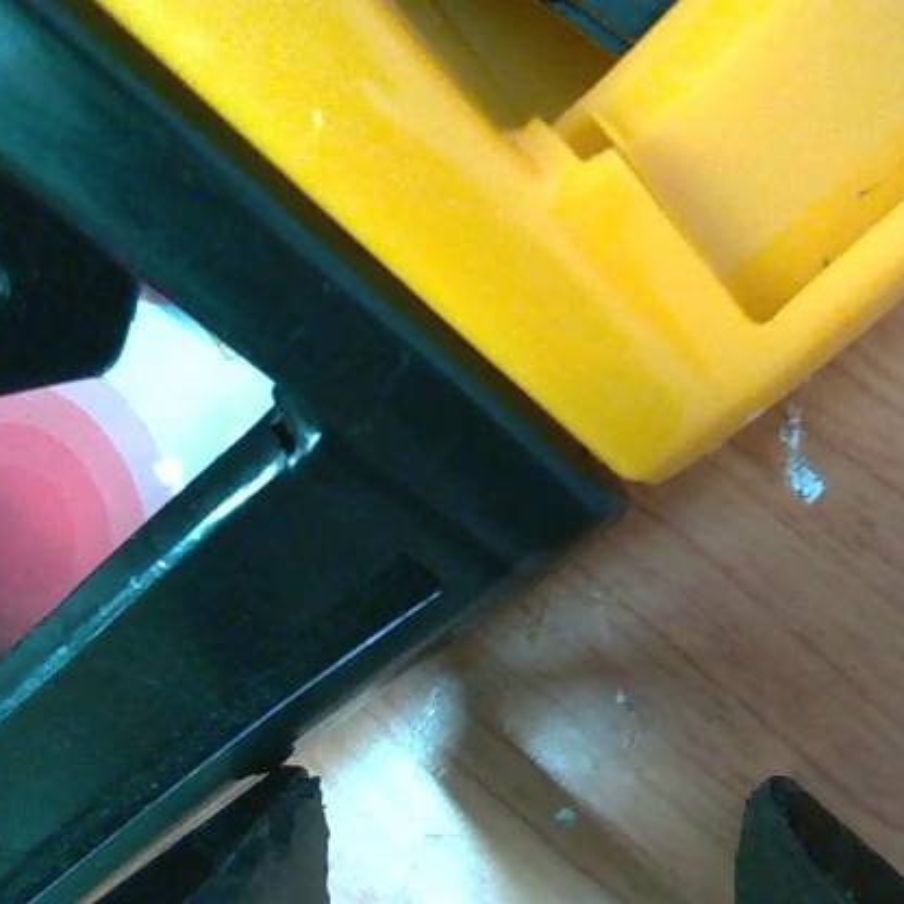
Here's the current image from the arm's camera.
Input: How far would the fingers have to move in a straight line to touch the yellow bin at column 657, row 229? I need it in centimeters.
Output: 6.4cm
